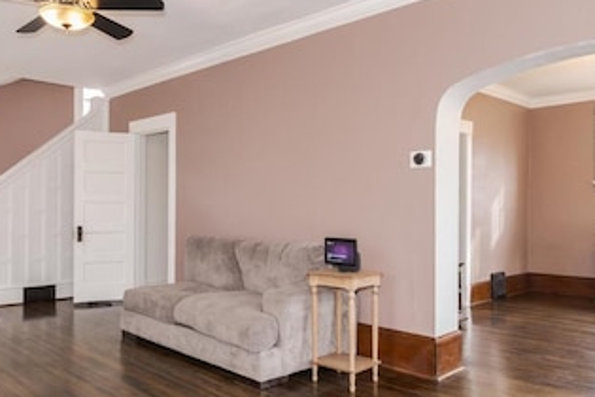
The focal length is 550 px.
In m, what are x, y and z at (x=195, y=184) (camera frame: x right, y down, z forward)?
(-1.15, -0.15, 5.90)

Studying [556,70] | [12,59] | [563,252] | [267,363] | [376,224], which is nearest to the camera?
[267,363]

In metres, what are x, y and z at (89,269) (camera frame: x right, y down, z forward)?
(-2.52, 0.86, 6.24)

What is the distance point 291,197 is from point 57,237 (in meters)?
3.81

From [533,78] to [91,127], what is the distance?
560 cm

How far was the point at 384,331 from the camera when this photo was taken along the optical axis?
4.29 m

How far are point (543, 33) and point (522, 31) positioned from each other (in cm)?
12

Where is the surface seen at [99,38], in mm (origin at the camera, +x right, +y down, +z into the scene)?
(-1912, -1523, 5027)

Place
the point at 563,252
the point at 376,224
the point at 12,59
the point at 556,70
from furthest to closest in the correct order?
the point at 563,252 > the point at 556,70 > the point at 12,59 > the point at 376,224

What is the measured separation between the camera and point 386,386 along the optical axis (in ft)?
12.7

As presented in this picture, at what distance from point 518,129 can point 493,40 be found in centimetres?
479

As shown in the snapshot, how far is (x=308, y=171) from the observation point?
480 cm

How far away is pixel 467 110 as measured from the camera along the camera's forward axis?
7.17 metres

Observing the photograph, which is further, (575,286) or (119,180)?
(575,286)

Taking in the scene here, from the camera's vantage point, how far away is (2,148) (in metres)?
7.51

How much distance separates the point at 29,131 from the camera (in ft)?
26.0

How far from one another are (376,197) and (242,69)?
1.98 m

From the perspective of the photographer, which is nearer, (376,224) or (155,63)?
(376,224)

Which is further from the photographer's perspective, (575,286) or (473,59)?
(575,286)

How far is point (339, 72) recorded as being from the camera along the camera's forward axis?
4597 mm

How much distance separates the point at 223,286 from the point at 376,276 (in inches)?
61.8

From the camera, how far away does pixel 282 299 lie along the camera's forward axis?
12.9ft

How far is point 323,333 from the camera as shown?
4161 mm
